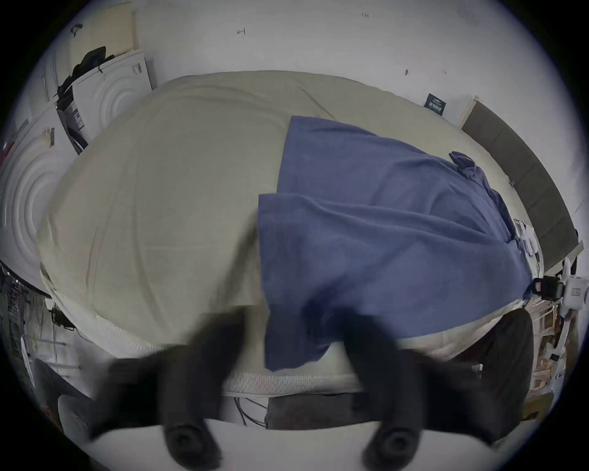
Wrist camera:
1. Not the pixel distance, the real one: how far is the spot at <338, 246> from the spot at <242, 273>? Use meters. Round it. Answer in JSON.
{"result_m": 0.09}
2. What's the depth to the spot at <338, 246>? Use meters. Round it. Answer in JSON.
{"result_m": 0.16}
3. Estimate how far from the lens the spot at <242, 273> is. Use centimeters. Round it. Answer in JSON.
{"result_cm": 14}
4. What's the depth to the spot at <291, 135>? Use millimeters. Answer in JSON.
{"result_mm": 245}
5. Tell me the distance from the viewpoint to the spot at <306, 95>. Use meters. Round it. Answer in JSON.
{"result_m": 0.36}
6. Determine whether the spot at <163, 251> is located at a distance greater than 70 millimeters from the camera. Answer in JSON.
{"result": true}
